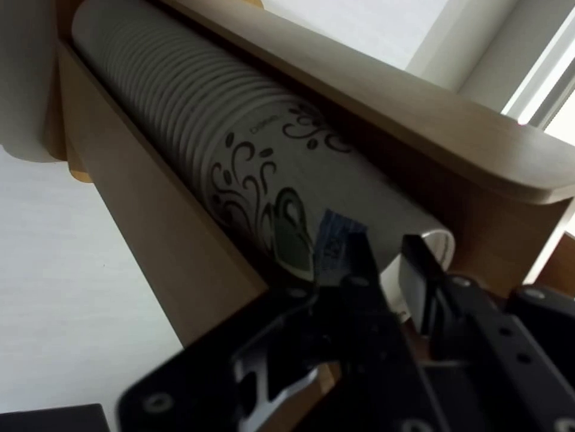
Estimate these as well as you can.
(1) Report the depth value at the spot at (113,199).
Solution: about 13.6 inches
(2) Report the depth value at the patterned cup near (331,180).
Solution: about 7.6 inches
(3) Report the depth value at the spot at (97,161).
Solution: about 14.6 inches
(4) Report the depth value at the wooden holder near (162,228).
Solution: about 10.1 inches
(5) Report the depth value at the spot at (560,213).
Solution: about 6.7 inches
(6) Report the depth value at the spot at (145,410).
Solution: about 3.2 inches
